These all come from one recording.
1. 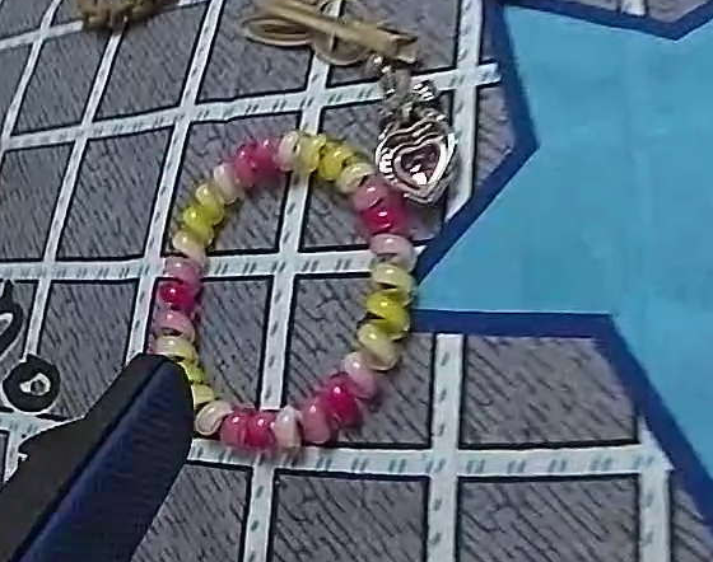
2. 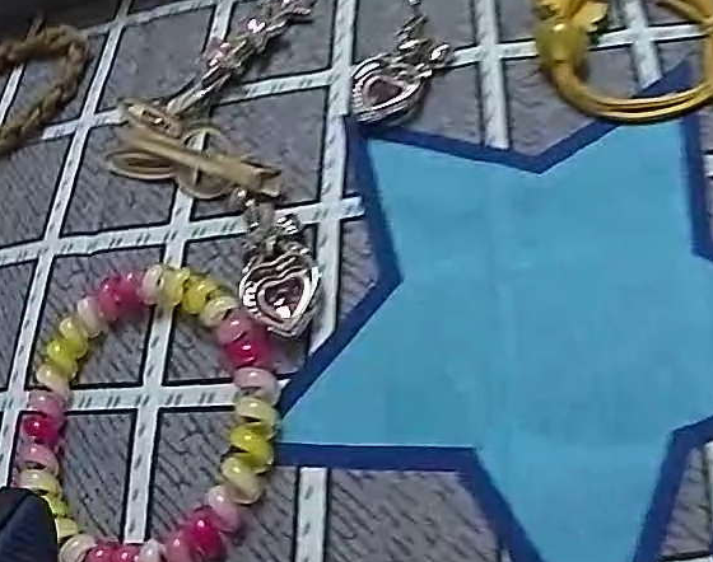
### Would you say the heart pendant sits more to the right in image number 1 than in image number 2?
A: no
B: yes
B

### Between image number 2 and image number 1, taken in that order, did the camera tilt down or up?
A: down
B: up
A

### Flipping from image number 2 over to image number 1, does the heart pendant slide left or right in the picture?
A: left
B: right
B

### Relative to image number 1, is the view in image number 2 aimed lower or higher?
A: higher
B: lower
A

